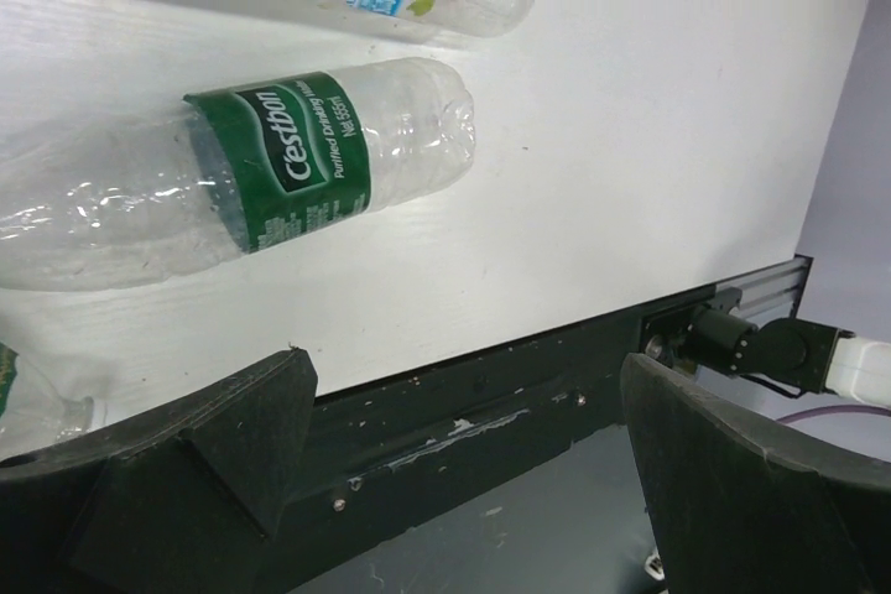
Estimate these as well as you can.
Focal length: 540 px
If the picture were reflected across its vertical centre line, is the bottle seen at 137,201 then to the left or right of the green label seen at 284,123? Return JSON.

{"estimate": "right"}

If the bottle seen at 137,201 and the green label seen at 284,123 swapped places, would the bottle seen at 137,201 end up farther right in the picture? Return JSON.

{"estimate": "yes"}

